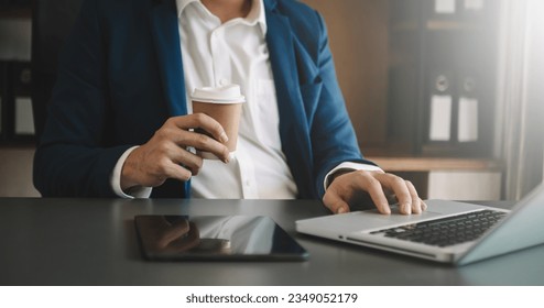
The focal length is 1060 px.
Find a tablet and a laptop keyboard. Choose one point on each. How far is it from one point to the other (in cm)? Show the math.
Tablet: pixel (216, 239), depth ≈ 149.7 cm
Laptop keyboard: pixel (446, 229), depth ≈ 155.4 cm
Offset in the image plane ≈ 33.5 cm
Depth offset = 155.4 - 149.7 = 5.7 cm
Total distance = √(offset in the image plane² + depth offset²) = √(33.5² + 5.7²) = 34.0 cm
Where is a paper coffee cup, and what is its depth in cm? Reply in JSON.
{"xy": [220, 110], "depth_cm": 182.5}
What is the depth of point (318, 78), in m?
2.423
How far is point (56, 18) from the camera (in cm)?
248.3
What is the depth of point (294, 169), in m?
2.320
